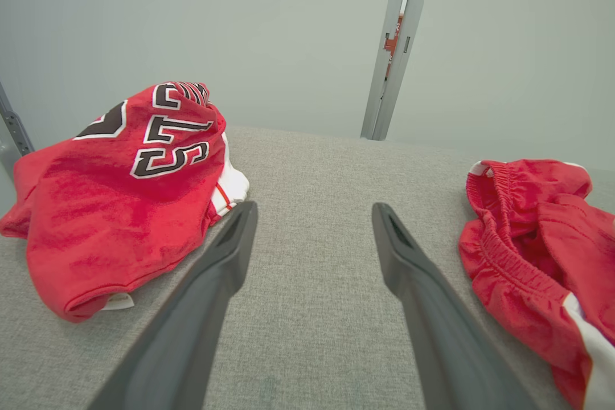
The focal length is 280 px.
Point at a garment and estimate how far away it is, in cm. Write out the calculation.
Pixel: (127, 189)
Edge pixels: (84, 128), (167, 271)
Apparent size = sqrt((167 - 84)^2 + (271 - 128)^2) = 165 px
True size ≈ 11.6 cm
Depth = focal length * true size / apparent size = 280 * 11.6 / 165 = 19.7 cm
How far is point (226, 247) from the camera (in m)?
0.081
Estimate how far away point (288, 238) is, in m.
0.240
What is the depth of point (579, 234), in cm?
19.8
